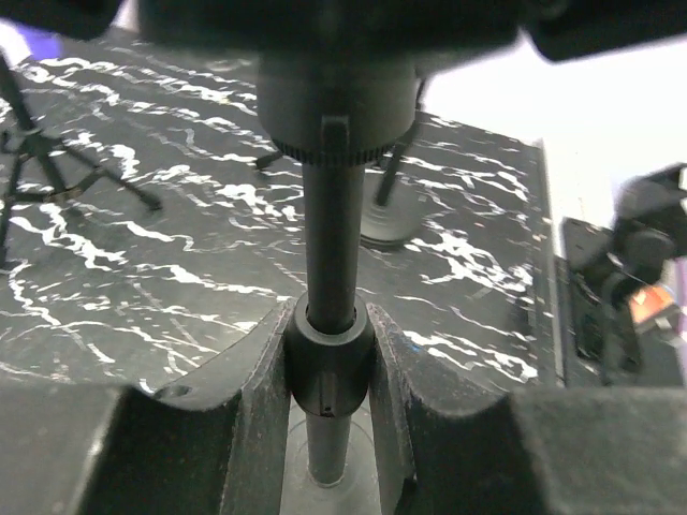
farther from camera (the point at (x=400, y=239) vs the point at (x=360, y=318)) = the point at (x=400, y=239)
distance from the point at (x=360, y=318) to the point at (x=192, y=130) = 0.493 m
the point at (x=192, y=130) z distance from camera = 0.533 m
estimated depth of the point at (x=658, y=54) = 0.545 m
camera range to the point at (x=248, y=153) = 0.524 m
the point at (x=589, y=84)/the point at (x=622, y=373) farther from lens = the point at (x=589, y=84)
